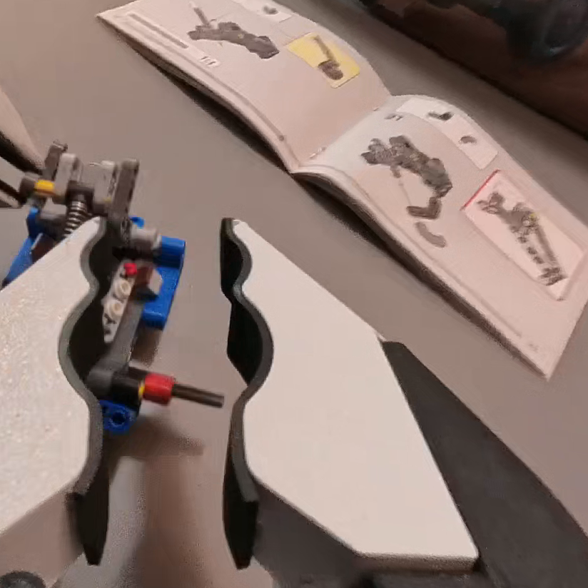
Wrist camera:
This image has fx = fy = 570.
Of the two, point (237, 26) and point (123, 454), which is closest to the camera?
point (123, 454)
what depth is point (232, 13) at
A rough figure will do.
32cm
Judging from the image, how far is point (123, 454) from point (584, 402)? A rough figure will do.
19cm
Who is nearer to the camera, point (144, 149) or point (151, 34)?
point (144, 149)
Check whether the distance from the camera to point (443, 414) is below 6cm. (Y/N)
N
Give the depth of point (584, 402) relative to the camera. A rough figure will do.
27cm
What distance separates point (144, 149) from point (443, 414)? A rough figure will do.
20cm
